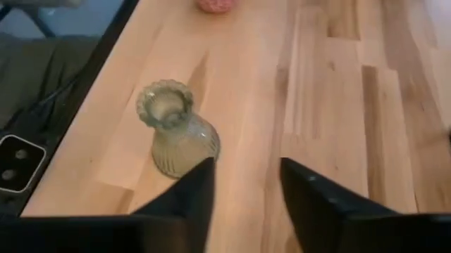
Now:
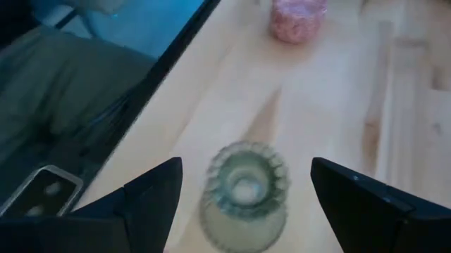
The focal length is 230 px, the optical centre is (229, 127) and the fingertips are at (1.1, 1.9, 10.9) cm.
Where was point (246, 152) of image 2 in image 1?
[164, 88]
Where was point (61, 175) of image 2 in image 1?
[28, 142]
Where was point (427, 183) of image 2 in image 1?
[325, 110]
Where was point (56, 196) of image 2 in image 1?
[26, 161]
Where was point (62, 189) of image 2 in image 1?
[29, 156]
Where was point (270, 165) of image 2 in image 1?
[183, 94]
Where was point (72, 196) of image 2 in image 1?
[41, 161]
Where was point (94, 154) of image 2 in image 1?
[53, 128]
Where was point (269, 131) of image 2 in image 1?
[203, 84]
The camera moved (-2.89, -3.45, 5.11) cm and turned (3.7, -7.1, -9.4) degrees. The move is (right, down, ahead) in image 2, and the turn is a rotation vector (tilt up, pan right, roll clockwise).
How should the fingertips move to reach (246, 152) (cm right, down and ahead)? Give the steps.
In image 1: (164, 88)
Lens distortion: small
Without the rotation = (164, 88) rotated by (-3.7, 7.1, 9.4) degrees = (200, 96)
Shift in y = 96 - 152 = -56 px
Pixels from centre = 96 - 127 = -31 px
Depth = (focal length * move down - pixels from centre * move ahead) / shift = (230 * (-3.45) - (-31) * 5.11) / (-56) = (-793.5 - (-158.41)) / (-56) = -635.09 / (-56) = 11.3 cm
Right of the camera = (x - centre x) * depth / focal length = (246 - 229) * 11.3 / 230 = 0.8 cm
Down from the camera = (y - centre y) * depth / focal length = (152 - 127) * 11.3 / 230 = 1.2 cm
Offset = (right, down, depth) - fingertips = (0.8, 1.2, 11.3) - (1.1, 1.9, 10.9) = (-0.3, -0.7, 0.4) cm
Is that point where the fingertips would close? maybe
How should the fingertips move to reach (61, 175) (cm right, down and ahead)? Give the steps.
In image 1: (28, 142)
Lens distortion: small
Without the rotation = (28, 142) rotated by (-3.7, 7.1, 9.4) degrees = (72, 127)
Shift in y = 127 - 175 = -48 px
Pixels from centre = 127 - 127 = 0 px
Depth = (focal length * move down - pixels from centre * move ahead) / shift = (230 * (-3.45) - 0 * 5.11) / (-48) = (-793.5 - 0) / (-48) = -793.5 / (-48) = 16.5 cm
Right of the camera ≈ -12.2 cm
Down from the camera ≈ 3.5 cm
Offset = (right, down, depth) - fingertips = (-12.2, 3.5, 16.5) - (1.1, 1.9, 10.9) = (-13.3, 1.6, 5.6) cm
Is that point where the fingertips would close? no
